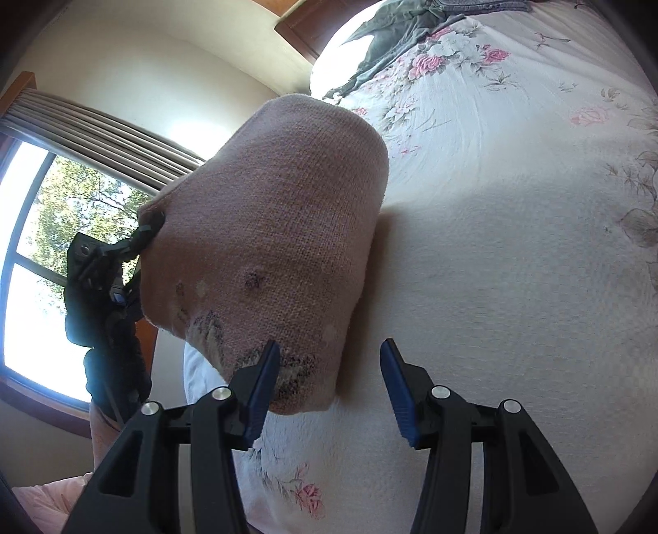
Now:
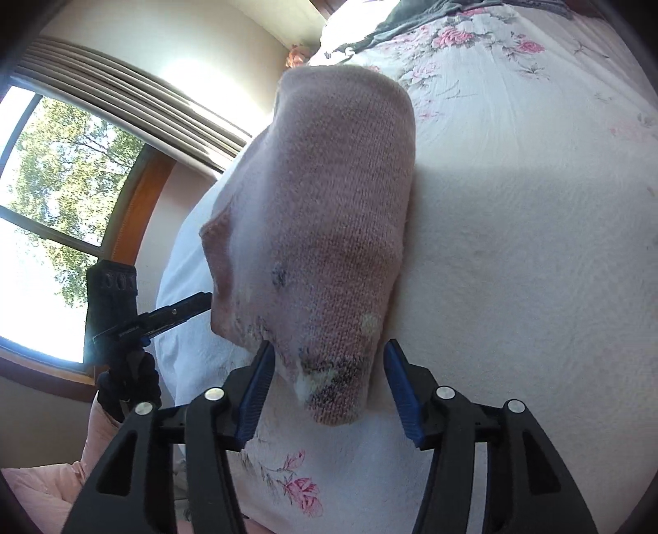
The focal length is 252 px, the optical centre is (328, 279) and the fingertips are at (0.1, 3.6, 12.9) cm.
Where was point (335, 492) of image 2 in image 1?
[330, 492]
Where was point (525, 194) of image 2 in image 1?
[475, 214]
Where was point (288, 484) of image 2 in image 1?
[298, 492]
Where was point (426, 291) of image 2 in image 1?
[389, 312]
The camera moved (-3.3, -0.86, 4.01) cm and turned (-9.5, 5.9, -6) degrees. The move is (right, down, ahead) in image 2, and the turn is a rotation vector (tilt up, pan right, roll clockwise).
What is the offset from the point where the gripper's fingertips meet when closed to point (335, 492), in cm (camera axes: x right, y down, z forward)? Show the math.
Same point in image 1: (330, 492)
Lens distortion: large, but it mostly cancels out here
Corrected for the turn = (330, 492) rotated by (9.5, -5.9, 6) degrees = (287, 428)
Shift in y = 428 − 492 = -64 px
Pixels from centre = 428 − 279 = 149 px
Depth = (focal length × move down − pixels from centre × move ahead) ÷ shift = (252 × (-0.86) − 149 × 4.01) ÷ (-64) = (-216.72 − 597.49) ÷ (-64) = -814.21 ÷ (-64) = 12.7 cm
Right of the camera ≈ 0.5 cm
Down from the camera ≈ 14.7 cm
Offset = (right, down, depth) − fingertips = (0.5, 14.7, 12.7) − (0.1, 3.6, 12.9) = (0.4, 11.1, -0.2) cm
Would closing now pinch that exact spot? no
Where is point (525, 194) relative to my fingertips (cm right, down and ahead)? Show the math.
Same point in image 1: (475, 214)
Lens distortion: too large to triangulate
Depth by eye ≈ 11.7 cm
Right of the camera ≈ 12.5 cm
Down from the camera ≈ -5.4 cm
Offset = (right, down, depth) − fingertips = (12.5, -5.4, 11.7) − (0.1, 3.6, 12.9) = (12.4, -9.0, -1.2) cm
Would closing now pinch that exact spot? no
